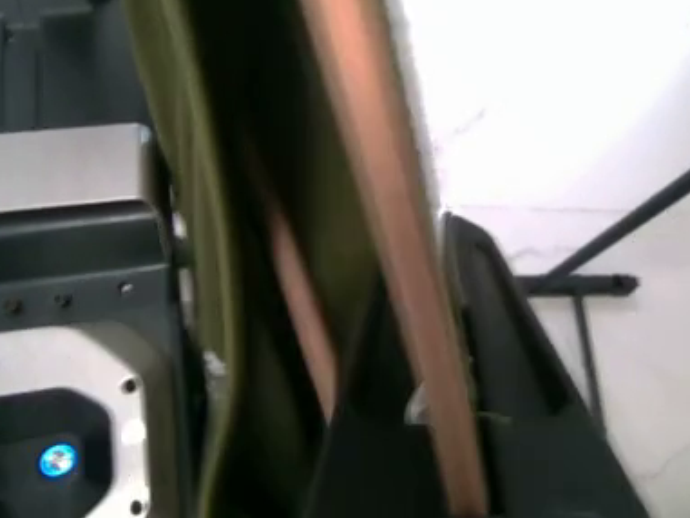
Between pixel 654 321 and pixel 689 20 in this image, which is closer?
pixel 654 321

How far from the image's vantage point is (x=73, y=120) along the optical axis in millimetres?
355

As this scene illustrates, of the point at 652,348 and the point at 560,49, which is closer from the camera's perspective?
the point at 652,348

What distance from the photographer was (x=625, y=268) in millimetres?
1158

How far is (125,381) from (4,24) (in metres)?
0.23

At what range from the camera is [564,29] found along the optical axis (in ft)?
4.36

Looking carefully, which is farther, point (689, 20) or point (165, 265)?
point (689, 20)

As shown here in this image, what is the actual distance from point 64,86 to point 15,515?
0.24 meters

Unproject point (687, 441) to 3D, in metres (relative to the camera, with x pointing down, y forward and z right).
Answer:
(0.344, 1.057, 0.646)

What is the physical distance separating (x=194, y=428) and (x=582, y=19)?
137.0cm

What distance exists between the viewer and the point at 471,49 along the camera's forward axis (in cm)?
127.2

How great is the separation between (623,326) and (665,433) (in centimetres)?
21.0

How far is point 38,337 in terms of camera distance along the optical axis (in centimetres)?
32.5

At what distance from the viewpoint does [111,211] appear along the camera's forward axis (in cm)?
34.0

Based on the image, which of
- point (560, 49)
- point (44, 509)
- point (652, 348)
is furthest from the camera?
point (560, 49)

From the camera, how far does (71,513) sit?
0.31m

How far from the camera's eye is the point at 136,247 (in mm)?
350

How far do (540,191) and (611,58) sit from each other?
1.369 feet

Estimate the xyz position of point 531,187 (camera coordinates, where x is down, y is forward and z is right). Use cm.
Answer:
(-14.9, 118.5, 38.8)

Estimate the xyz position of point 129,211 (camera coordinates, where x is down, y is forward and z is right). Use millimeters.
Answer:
(-28, 342, -122)

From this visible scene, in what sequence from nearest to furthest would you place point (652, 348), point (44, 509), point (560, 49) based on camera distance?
point (44, 509) < point (652, 348) < point (560, 49)

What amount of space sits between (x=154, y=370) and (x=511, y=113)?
1085 mm

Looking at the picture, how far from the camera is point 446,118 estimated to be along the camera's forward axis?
1.21m
